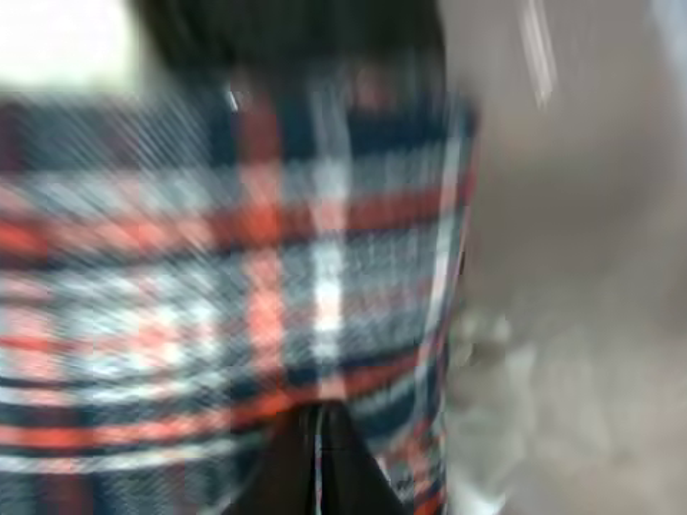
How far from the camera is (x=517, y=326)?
24.7 cm

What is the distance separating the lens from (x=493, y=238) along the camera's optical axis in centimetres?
23.9

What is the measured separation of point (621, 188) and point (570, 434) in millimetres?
137

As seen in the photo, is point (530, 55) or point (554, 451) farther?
point (554, 451)

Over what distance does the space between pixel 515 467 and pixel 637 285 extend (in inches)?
4.72

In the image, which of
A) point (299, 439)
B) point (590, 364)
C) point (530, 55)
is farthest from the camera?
point (590, 364)

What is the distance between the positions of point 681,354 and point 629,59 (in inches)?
6.55

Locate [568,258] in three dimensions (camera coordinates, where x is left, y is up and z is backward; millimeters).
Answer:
(-119, 0, -249)

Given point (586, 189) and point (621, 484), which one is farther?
point (621, 484)

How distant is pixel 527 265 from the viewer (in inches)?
9.62

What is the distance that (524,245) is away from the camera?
24.3cm

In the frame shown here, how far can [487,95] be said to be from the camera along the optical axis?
0.23 metres

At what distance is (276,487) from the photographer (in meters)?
0.06

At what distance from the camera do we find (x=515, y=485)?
257 millimetres

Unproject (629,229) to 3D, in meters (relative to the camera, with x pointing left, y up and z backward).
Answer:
(-0.153, 0.015, -0.255)

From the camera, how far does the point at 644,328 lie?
0.26 metres

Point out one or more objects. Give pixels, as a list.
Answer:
- dark wedge (315, 472)
- plaid cloth (209, 258)
- dark mass (295, 30)

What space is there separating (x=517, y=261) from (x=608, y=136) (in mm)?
81
